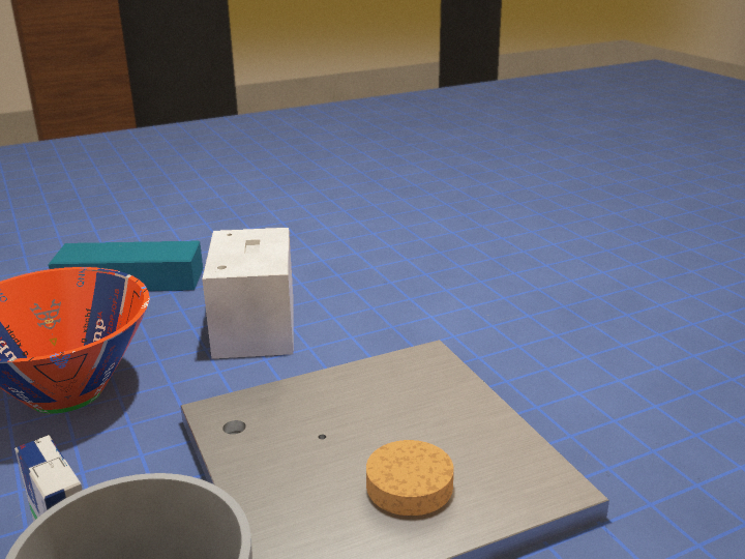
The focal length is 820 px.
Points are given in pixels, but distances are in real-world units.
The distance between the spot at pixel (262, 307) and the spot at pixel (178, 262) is 12.8cm.
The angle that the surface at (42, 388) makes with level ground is 58°.
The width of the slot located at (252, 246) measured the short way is 1.0cm.
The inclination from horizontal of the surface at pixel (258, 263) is 0°.
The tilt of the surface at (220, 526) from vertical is 3°.
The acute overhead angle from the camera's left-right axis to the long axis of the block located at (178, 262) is 1°.
